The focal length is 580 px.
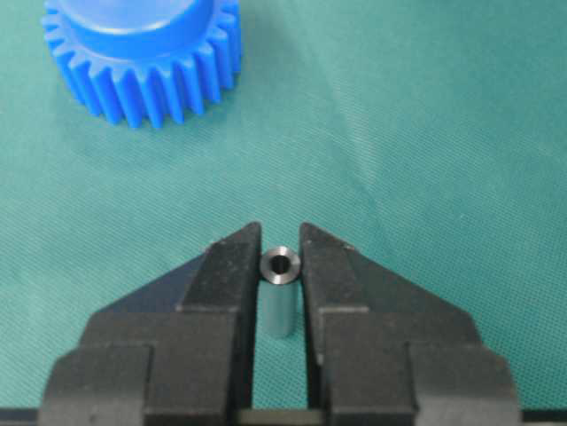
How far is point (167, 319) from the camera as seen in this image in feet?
0.301

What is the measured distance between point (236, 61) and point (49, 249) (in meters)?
0.109

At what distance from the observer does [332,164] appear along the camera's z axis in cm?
23.2

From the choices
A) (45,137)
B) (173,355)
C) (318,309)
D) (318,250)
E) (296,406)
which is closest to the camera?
(173,355)

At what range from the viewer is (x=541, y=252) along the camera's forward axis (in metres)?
0.213

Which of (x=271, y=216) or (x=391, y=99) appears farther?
(x=391, y=99)

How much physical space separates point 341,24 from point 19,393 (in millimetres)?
205

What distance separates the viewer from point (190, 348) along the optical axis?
84mm

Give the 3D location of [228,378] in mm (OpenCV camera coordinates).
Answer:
(-8, 23, 84)

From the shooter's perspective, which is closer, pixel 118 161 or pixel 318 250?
pixel 318 250

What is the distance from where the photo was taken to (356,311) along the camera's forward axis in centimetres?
9.7

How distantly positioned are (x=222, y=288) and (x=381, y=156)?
14.4 cm

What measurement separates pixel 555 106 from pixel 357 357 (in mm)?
205

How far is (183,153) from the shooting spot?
0.773 ft

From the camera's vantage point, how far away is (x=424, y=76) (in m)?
0.254

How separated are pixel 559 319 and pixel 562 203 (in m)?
0.048

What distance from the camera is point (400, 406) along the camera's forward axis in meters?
0.079

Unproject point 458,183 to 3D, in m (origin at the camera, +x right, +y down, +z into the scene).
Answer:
(0.071, -0.015, 0.228)

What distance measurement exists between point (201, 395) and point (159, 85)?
171mm

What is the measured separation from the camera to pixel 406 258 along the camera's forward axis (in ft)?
0.696

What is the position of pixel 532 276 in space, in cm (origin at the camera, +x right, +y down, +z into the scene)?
(9.1, 2.0, 20.8)

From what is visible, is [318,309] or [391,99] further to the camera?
[391,99]

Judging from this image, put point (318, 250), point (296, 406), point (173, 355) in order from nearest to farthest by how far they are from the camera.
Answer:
point (173, 355) < point (318, 250) < point (296, 406)
